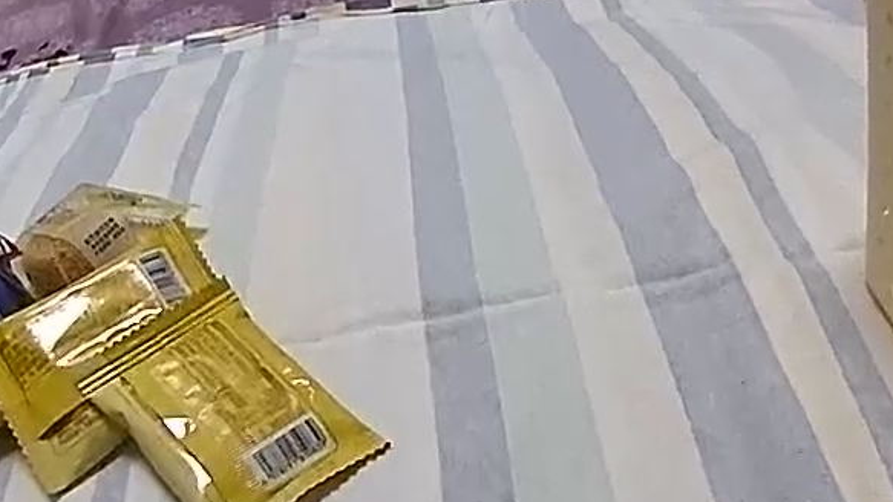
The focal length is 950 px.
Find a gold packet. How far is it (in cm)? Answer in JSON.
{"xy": [247, 438], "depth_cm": 24.1}
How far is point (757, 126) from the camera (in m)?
0.321
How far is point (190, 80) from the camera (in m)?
0.481
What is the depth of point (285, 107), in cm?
41.7
